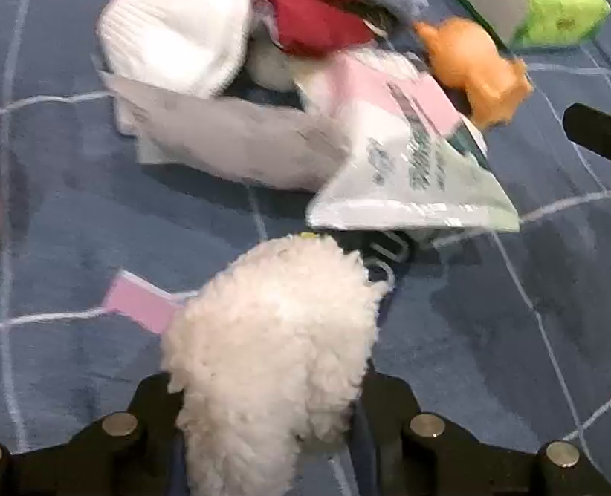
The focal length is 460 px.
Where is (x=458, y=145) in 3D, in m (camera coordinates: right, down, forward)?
(0.066, -0.043, 0.184)

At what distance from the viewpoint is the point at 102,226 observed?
19.5 centimetres

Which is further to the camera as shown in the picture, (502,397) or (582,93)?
(582,93)

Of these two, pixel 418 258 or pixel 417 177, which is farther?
pixel 418 258

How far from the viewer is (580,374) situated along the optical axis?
21.2 cm

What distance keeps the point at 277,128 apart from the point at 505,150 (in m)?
0.187

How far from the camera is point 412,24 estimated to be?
0.288 m

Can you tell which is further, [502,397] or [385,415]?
[502,397]

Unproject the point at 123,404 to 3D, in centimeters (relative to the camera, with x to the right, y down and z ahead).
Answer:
(-7.1, 6.3, 16.3)

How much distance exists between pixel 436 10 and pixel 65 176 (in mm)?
309

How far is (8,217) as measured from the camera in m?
0.185

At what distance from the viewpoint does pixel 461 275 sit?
0.226 m

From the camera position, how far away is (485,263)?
0.232 meters

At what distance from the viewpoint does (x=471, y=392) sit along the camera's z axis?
0.199 metres

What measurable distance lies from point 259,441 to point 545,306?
0.201 m

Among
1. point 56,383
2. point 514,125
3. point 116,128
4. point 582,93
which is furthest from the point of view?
point 582,93

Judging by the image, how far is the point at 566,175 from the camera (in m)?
0.278

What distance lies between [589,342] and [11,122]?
1.143 ft

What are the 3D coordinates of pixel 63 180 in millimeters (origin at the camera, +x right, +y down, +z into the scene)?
(-119, -32, 200)

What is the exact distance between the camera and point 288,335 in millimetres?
93

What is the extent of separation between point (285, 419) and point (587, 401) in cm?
20.5

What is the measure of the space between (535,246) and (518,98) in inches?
3.84

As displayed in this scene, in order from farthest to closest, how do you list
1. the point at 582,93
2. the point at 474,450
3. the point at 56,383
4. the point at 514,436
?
the point at 582,93, the point at 514,436, the point at 56,383, the point at 474,450
